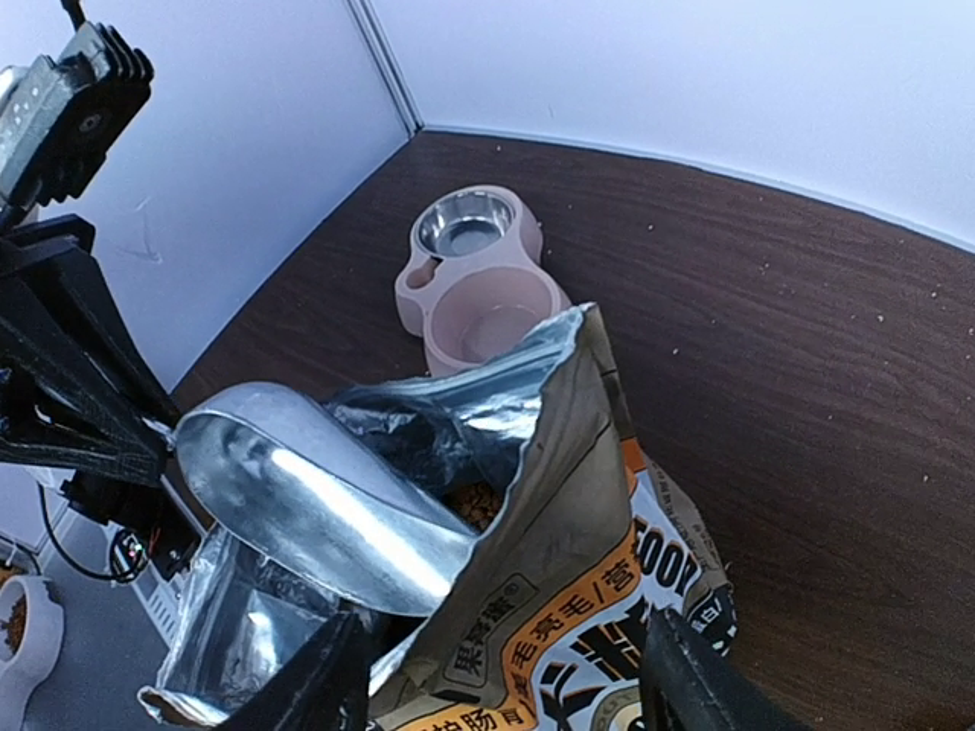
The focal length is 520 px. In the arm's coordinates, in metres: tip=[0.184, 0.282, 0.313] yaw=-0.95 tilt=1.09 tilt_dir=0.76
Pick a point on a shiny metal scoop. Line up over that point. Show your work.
Shiny metal scoop: at (268, 463)
Where the gripper would land: (570, 664)
Gap right in the image: about -0.069 m
Gap up in the image: about 0.048 m
Image right, in the arm's axes = (cos(yaw), sin(yaw)) = (cos(-0.95), sin(-0.95)) = (0.582, -0.813)
Image up, in the arm's axes = (-sin(yaw), cos(yaw)) = (0.813, 0.582)
Move = gap right * image right + gap up * image up = -0.069 * (0.582, -0.813) + 0.048 * (0.813, 0.582) = (-0.001, 0.084) m
New position = tip + move = (0.184, 0.282) + (-0.001, 0.084) = (0.183, 0.366) m
Length of the move = sqrt((-0.001)^2 + 0.084^2) = 0.084 m
Lined up to begin with (within 0.02 m)? 0.084 >= 0.02, so no
